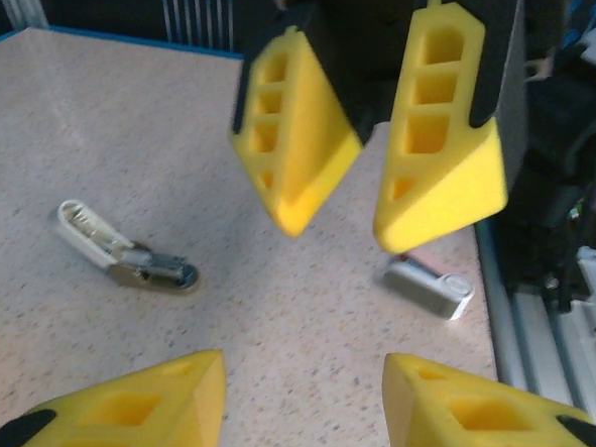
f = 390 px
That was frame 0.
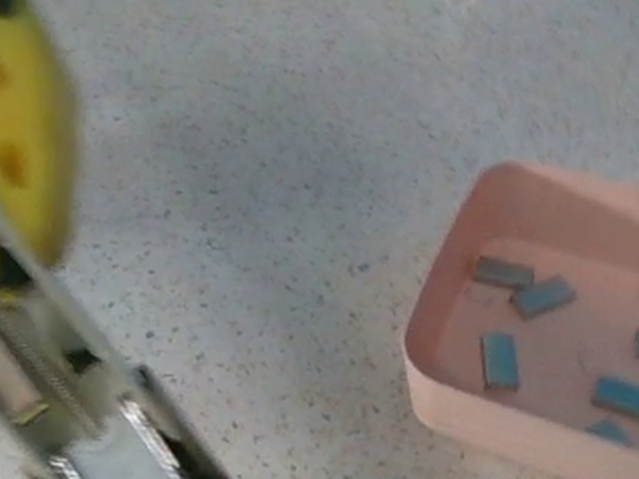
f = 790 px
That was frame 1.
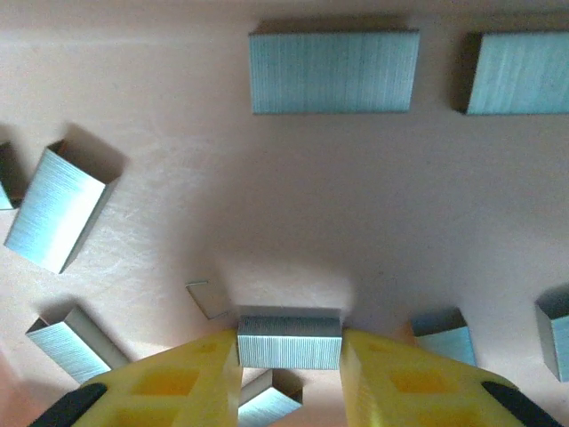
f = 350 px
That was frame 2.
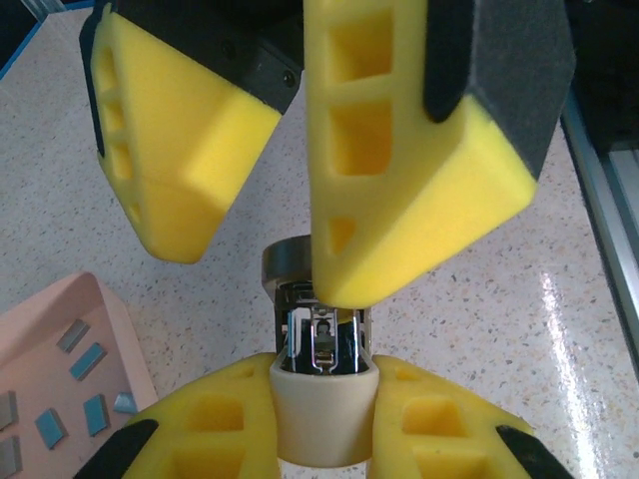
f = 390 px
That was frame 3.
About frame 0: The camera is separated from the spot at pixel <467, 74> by 4 inches.
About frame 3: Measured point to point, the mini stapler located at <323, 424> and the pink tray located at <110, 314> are 10 inches apart.
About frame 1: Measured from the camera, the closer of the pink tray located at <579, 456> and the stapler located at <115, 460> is the stapler.
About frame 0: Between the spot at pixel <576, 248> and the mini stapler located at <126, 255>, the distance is 15 inches.
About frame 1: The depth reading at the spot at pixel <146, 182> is 17 inches.
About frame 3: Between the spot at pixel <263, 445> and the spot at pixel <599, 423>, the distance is 10 inches.
